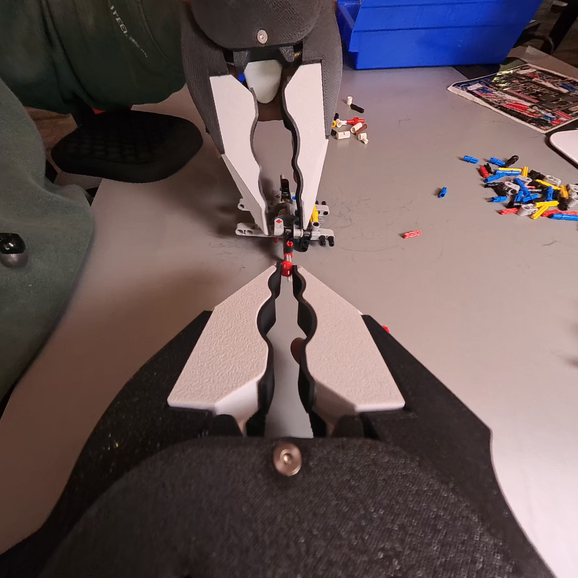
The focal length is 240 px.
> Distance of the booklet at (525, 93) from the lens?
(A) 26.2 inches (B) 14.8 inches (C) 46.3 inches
B
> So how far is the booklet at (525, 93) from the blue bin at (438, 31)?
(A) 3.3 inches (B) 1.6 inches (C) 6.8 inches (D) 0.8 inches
C
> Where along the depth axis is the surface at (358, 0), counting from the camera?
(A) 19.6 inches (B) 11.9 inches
A
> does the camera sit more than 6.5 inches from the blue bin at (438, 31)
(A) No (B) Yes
B
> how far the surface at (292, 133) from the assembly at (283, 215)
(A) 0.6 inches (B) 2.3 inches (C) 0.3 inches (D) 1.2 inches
B
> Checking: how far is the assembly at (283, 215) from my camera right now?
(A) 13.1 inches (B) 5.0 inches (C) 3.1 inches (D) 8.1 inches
D
